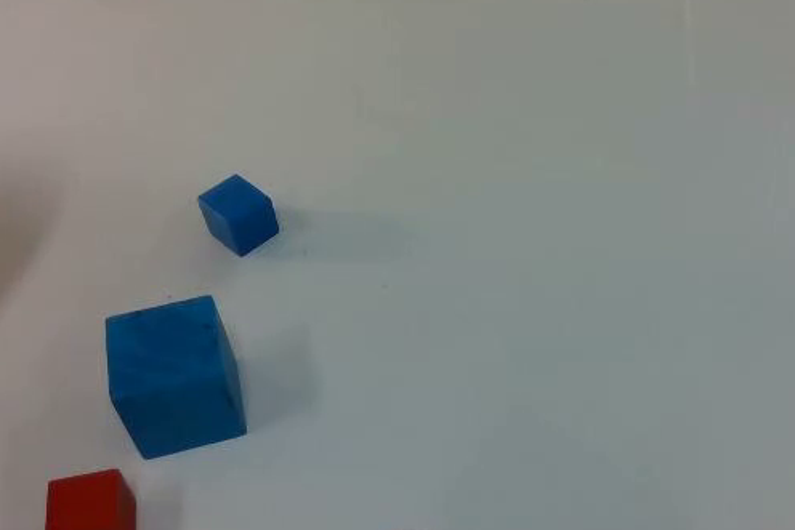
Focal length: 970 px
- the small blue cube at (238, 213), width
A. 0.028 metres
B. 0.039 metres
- B. 0.039 metres
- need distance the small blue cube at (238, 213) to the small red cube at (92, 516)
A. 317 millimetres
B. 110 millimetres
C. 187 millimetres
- C. 187 millimetres
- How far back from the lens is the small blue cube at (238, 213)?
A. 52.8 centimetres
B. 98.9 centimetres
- A. 52.8 centimetres
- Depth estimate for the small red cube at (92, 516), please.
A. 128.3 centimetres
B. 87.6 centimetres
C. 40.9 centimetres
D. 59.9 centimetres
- C. 40.9 centimetres
